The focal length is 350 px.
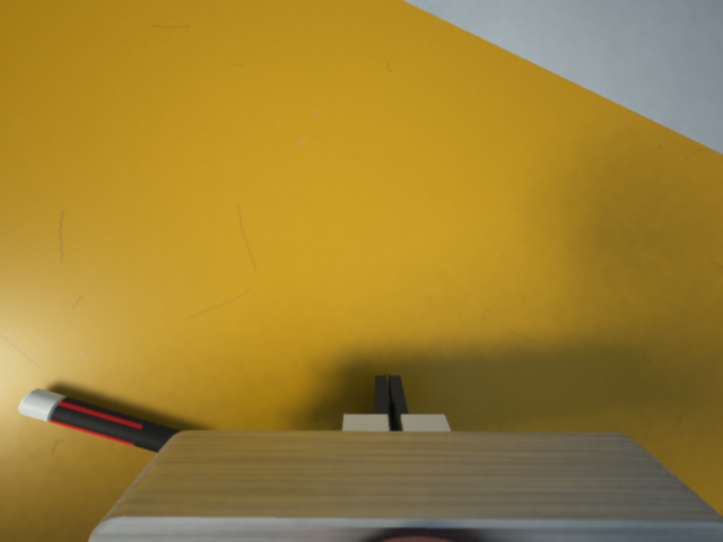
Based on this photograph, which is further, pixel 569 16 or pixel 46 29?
pixel 569 16

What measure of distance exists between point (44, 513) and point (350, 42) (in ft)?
0.729

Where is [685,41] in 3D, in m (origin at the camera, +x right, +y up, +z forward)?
(1.103, 0.783, 1.209)

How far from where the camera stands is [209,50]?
14.9 cm

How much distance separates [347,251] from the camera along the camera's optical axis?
0.155 m

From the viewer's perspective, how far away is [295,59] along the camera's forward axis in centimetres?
15.6

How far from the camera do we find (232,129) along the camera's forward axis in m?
0.148

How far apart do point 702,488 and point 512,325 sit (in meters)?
0.138

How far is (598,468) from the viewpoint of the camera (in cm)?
7.9

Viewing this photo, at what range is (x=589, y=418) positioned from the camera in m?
0.174

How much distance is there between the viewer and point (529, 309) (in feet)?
0.562

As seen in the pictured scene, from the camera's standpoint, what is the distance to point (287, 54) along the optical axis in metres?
0.155

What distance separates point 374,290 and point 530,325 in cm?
7.9

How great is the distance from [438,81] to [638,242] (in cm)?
13.4

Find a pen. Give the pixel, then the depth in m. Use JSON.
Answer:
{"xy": [95, 420], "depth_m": 0.124}

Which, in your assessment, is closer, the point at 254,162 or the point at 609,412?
the point at 254,162

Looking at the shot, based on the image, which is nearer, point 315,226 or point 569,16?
point 315,226

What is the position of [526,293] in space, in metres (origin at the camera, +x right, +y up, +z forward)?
(0.080, -0.011, 0.172)
